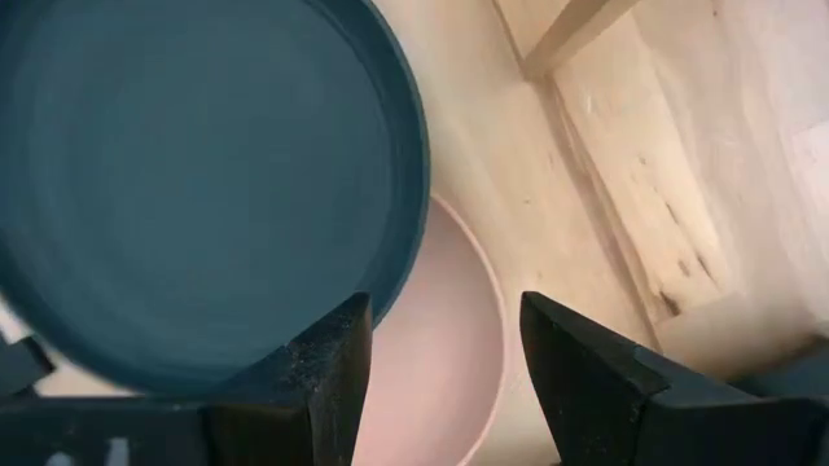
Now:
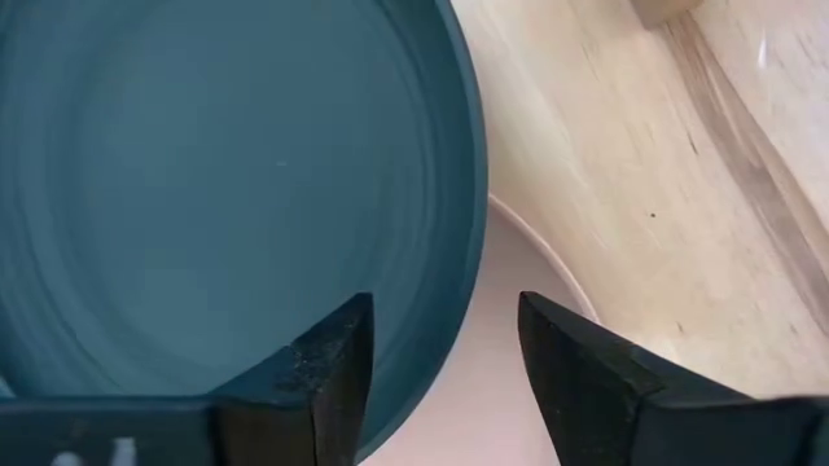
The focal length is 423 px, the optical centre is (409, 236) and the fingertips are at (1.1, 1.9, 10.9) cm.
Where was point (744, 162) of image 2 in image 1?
[578, 170]
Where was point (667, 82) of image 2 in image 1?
[536, 117]
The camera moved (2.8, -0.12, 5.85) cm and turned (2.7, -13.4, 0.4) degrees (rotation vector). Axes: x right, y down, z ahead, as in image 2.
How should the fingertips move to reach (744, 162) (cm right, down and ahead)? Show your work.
Match in image 1: (578, 170)
Lens distortion: small
Without the rotation = (578, 170) rotated by (-2.7, 13.4, -0.4) degrees = (705, 181)
Shift in x = 705 − 744 = -39 px
Pixels from centre = 705 − 409 = 296 px
Depth = (focal length × move right − pixels from centre × move ahead) / shift = (423 × 2.8 − 296 × 5.85) / (-39) = (1184.4 − 1731.6) / (-39) = -547.2 / (-39) = 14.0 cm
Right of the camera = (x − centre x) × depth / focal length = (744 − 409) × 14.0 / 423 = 11.1 cm
Down from the camera = (y − centre y) × depth / focal length = (162 − 236) × 14.0 / 423 = -2.4 cm
From the fingertips = (right, down, depth) − fingertips = (11.1, -2.4, 14.0) − (1.1, 1.9, 10.9) = (10.0, -4.3, 3.1) cm
If I closed now, would that point be between the fingertips? no
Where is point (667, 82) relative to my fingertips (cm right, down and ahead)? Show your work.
Match in image 1: (536, 117)
Lens distortion: small
Without the rotation = (536, 117) rotated by (-2.7, 13.4, -0.4) degrees = (651, 126)
Shift in y = 126 − 82 = 44 px
Pixels from centre = 126 − 236 = -110 px
Depth = (focal length × move down − pixels from centre × move ahead) / shift = (423 × (-0.12) − (-110) × 5.85) / 44 = (-50.76 − (-643.5)) / 44 = 592.74 / 44 = 13.5 cm
Right of the camera = (x − centre x) × depth / focal length = (667 − 409) × 13.5 / 423 = 8.2 cm
Down from the camera = (y − centre y) × depth / focal length = (82 − 236) × 13.5 / 423 = -4.9 cm
From the fingertips = (right, down, depth) − fingertips = (8.2, -4.9, 13.5) − (1.1, 1.9, 10.9) = (7.1, -6.8, 2.6) cm
If I closed now, would that point be between the fingertips? no
